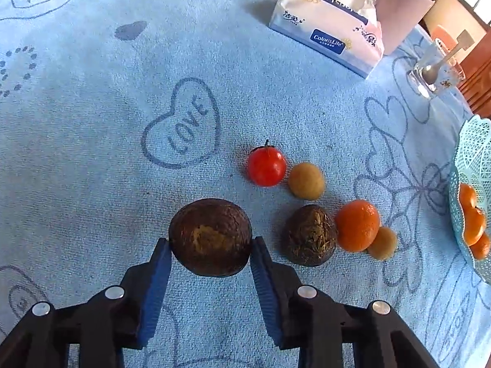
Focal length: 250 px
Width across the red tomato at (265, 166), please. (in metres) 0.029 metres
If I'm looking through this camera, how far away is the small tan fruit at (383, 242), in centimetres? 15.7 centimetres
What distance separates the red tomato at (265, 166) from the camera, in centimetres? 16.4 centimetres
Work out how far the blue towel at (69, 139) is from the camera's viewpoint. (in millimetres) 168 millimetres
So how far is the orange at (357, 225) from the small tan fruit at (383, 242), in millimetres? 38 millimetres
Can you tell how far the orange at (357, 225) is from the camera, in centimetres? 14.8 centimetres
